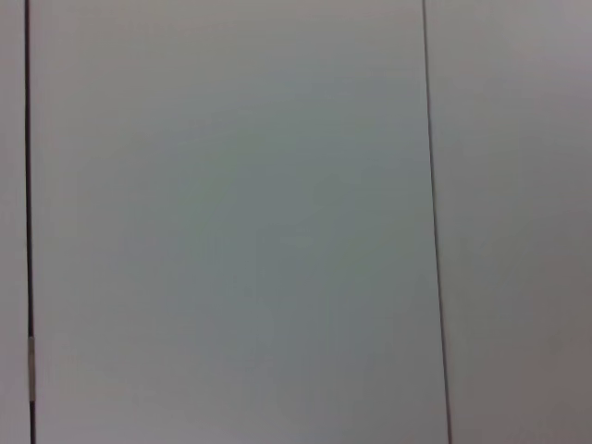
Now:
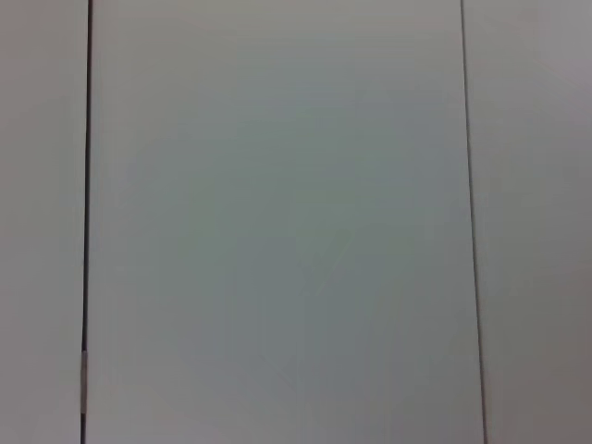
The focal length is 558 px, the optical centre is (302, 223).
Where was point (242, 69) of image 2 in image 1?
[193, 39]
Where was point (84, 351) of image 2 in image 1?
[31, 337]
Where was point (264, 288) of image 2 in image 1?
[221, 267]
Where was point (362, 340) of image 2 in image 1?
[323, 317]
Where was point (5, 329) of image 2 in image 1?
out of view
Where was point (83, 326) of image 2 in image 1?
[29, 311]
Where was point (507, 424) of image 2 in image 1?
[469, 395]
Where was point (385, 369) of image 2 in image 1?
[347, 345]
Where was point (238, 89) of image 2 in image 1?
[189, 59]
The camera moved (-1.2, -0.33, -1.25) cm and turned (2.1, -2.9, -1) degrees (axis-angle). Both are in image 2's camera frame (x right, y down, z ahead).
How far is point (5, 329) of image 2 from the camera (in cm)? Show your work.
Match in image 1: out of view, so can't triangulate
Depth ≈ 41.1 cm
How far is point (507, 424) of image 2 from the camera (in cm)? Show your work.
Match in image 1: (469, 395)
Lens distortion: small
With the camera's turn undone = (469, 395) rotated by (-2.1, 2.9, 1) degrees = (499, 424)
Disparity in x = 499 - 507 = -8 px, too small to triangulate
Depth ≈ 62.8 cm
